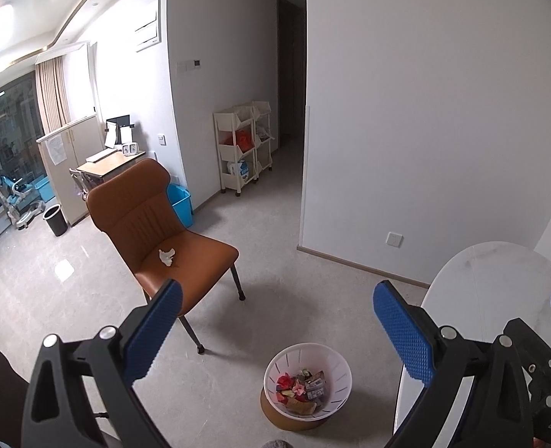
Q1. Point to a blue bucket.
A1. [180, 204]

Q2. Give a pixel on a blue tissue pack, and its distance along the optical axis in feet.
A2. I can't spot any blue tissue pack.

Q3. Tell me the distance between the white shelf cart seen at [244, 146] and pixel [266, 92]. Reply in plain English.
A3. My estimate is 3.3ft.

